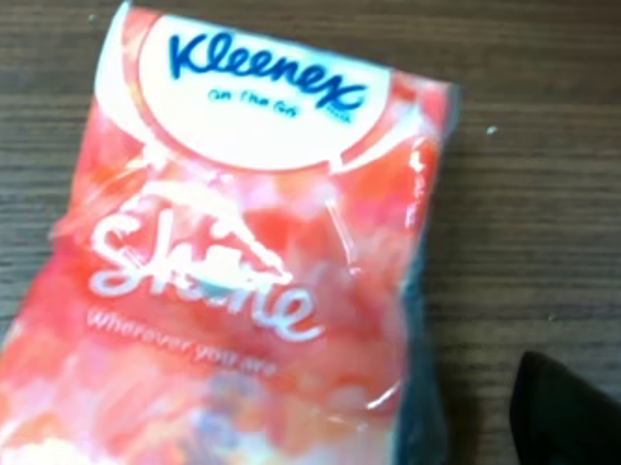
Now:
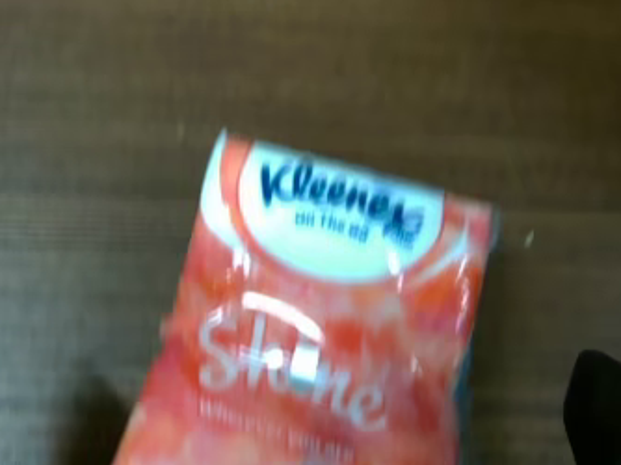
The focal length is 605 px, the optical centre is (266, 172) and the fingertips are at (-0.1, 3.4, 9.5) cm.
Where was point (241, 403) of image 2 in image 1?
[141, 313]
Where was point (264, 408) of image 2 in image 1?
[170, 317]
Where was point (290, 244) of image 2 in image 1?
[203, 124]
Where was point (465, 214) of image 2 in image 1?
[417, 88]
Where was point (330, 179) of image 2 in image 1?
[252, 49]
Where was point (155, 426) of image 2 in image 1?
[34, 341]
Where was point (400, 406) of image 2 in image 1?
[336, 310]
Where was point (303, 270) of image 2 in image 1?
[218, 154]
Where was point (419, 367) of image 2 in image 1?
[359, 264]
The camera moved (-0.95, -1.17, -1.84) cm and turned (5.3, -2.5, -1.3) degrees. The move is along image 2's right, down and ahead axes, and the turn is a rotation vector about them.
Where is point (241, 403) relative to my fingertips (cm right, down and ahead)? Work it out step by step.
Match in image 1: (141, 313)
Lens distortion: small
Corrected for the turn = (141, 313) rotated by (-5.3, 2.5, 1.3) degrees = (162, 369)
Disparity in x = 162 - 241 = -79 px
Pixels from centre = 162 - 266 = -104 px
Depth = (focal length · move right - pixels from centre · move ahead) / disparity = (605 · (-0.95) - (-104) · (-1.84)) / (-79) = (-574.75 - 191.36) / (-79) = -766.11 / (-79) = 9.7 cm
Right of the camera = (x - centre x) · depth / focal length = (241 - 266) · 9.7 / 605 = -0.4 cm
Down from the camera = (y - centre y) · depth / focal length = (403 - 172) · 9.7 / 605 = 3.7 cm
Offset = (right, down, depth) - fingertips = (-0.4, 3.7, 9.7) - (-0.1, 3.4, 9.5) = (-0.3, 0.3, 0.2) cm
If I closed now, would that point be between the fingertips? yes
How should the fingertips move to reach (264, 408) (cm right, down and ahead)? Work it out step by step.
Match in image 1: (170, 317)
Lens distortion: small
Corrected for the turn = (170, 317) rotated by (-5.3, 2.5, 1.3) degrees = (191, 375)
Disparity in x = 191 - 264 = -73 px
Pixels from centre = 191 - 266 = -75 px
Depth = (focal length · move right - pixels from centre · move ahead) / disparity = (605 · (-0.95) - (-75) · (-1.84)) / (-73) = (-574.75 - 138) / (-73) = -712.75 / (-73) = 9.8 cm
Right of the camera = (x - centre x) · depth / focal length = (264 - 266) · 9.8 / 605 = 0.0 cm
Down from the camera = (y - centre y) · depth / focal length = (408 - 172) · 9.8 / 605 = 3.8 cm
Offset = (right, down, depth) - fingertips = (0.0, 3.8, 9.8) - (-0.1, 3.4, 9.5) = (0.1, 0.4, 0.3) cm
If I closed now, would that point be between the fingertips? yes
